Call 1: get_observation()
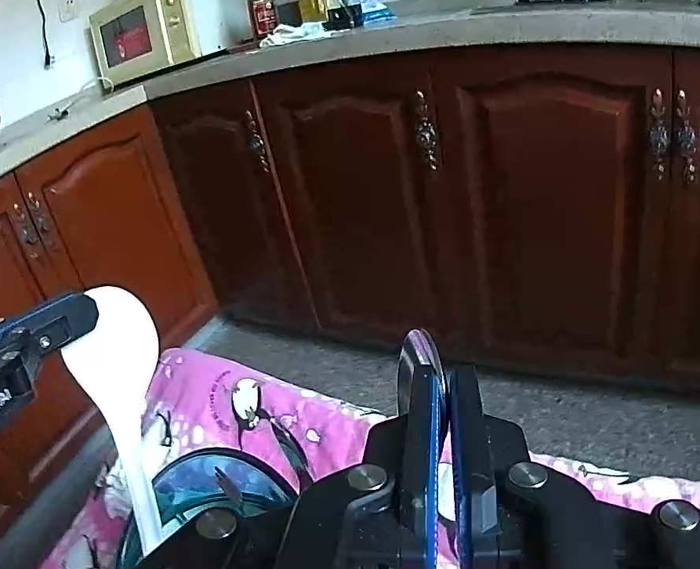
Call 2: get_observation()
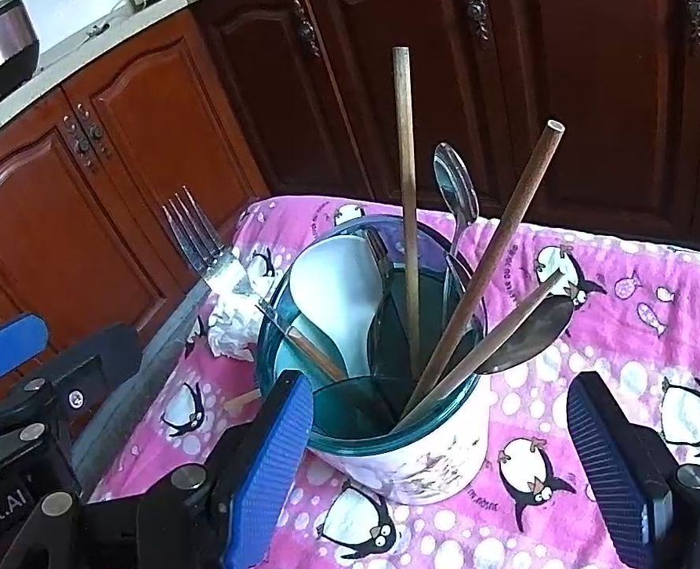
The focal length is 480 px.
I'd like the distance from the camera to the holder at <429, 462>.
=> 22.4 centimeters
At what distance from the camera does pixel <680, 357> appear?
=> 26.1 centimeters
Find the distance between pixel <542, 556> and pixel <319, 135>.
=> 114.2 centimeters
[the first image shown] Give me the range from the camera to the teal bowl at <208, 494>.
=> 22.3 centimeters
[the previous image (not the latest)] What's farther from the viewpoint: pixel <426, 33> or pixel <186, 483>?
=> pixel <426, 33>
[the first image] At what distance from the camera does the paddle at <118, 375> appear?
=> 22.9 centimeters
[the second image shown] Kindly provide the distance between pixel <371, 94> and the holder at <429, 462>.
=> 96.7 centimeters
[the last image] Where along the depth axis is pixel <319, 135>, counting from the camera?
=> 121.7 centimeters
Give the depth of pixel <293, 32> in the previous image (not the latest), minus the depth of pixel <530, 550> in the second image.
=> 74.3 centimeters
